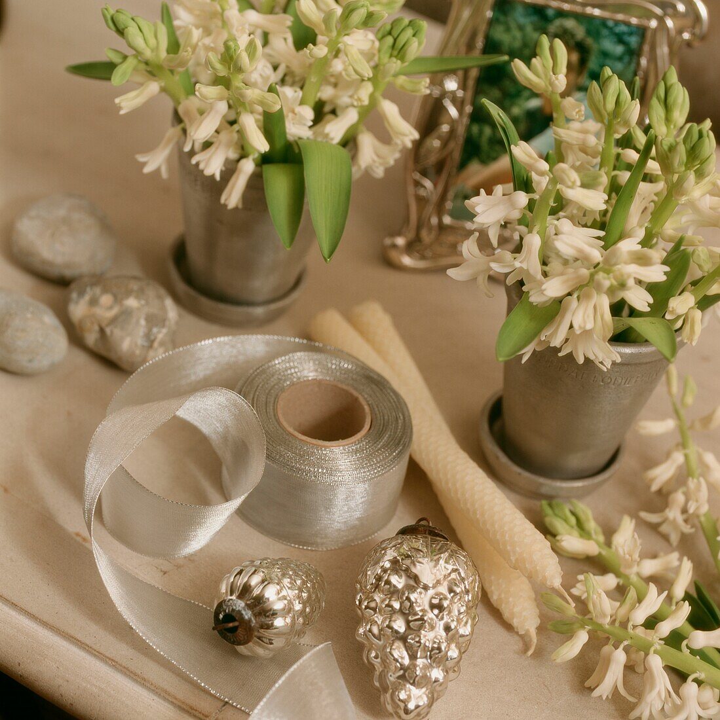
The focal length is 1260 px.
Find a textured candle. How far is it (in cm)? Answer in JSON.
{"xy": [449, 455], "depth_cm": 62.5}
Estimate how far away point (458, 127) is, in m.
0.739
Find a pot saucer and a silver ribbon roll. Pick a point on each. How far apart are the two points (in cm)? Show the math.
Pot saucer: at (523, 475), depth ≈ 64.1 cm
Silver ribbon roll: at (326, 451), depth ≈ 59.1 cm
Offset across the image ≈ 10.0 cm
Depth offset = 64.1 − 59.1 = 5.0 cm
Distance = √(offset across the image² + depth offset²) = √(10.0² + 5.0²) = 11.2 cm
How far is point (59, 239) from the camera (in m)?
0.704
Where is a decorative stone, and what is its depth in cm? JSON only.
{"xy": [122, 318], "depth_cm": 66.2}
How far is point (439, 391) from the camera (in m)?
0.710
